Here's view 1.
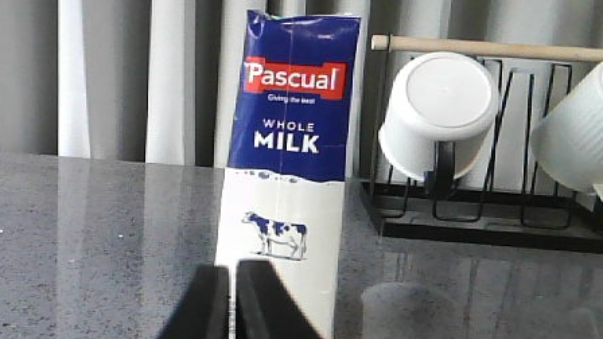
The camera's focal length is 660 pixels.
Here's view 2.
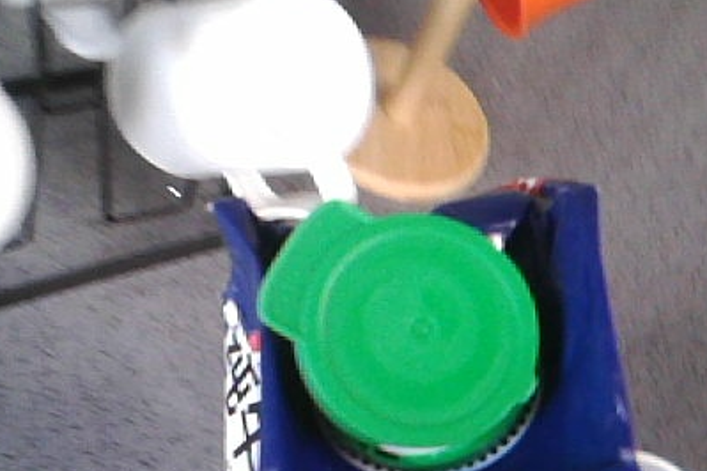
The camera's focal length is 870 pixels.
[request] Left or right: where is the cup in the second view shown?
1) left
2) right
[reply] 1)
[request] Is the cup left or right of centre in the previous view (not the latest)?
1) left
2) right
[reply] 2)
